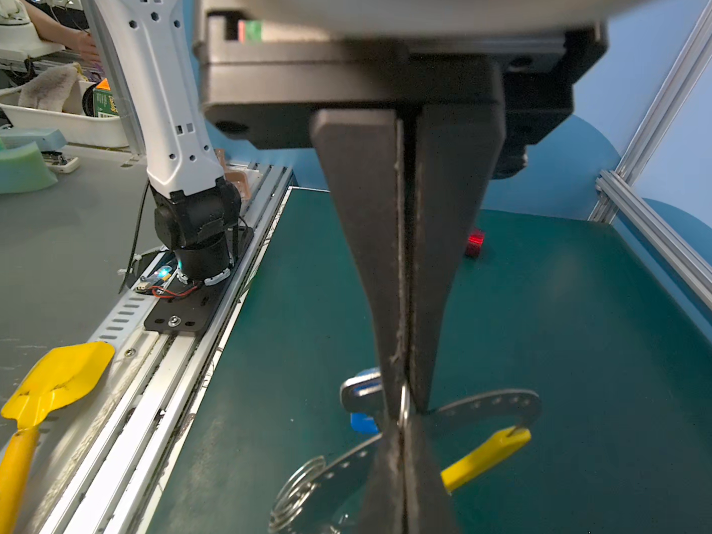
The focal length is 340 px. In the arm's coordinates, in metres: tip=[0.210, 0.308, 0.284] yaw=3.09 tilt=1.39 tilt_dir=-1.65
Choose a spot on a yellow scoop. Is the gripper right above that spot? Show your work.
Yellow scoop: pixel (54, 381)
Spot straight below the gripper: (396, 440)
Offset right in the picture ≈ -0.298 m
Offset up in the picture ≈ 0.141 m
Picture right, in the arm's axes = (cos(yaw), sin(yaw)) = (cos(3.09), sin(3.09)) = (-0.999, 0.052)
Picture up, in the arm's axes = (-sin(yaw), cos(yaw)) = (-0.052, -0.999)
Move = offset right · picture right + offset up · picture up = -0.298 · (-0.999, 0.052) + 0.141 · (-0.052, -0.999) = (0.290, -0.156) m
New position = tip + move = (0.210, 0.308) + (0.290, -0.156) = (0.500, 0.152) m
Distance to move = √(0.290² + (-0.156)²) = 0.329 m
Lined up (within 0.02 m)? 0.329 ≥ 0.02, so no
